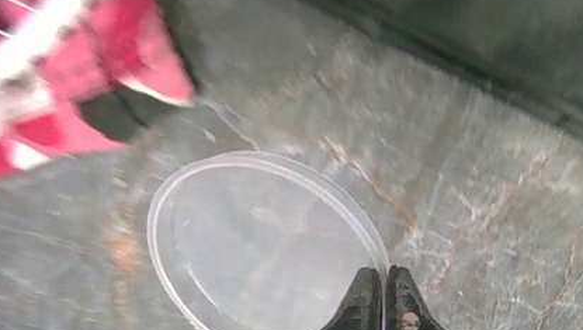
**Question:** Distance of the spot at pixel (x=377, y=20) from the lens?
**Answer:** That's 13.4 cm.

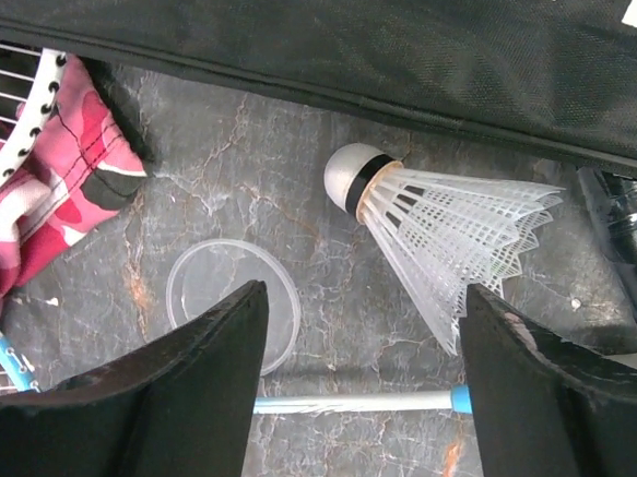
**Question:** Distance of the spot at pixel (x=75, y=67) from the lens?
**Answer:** That's 20.6 cm.

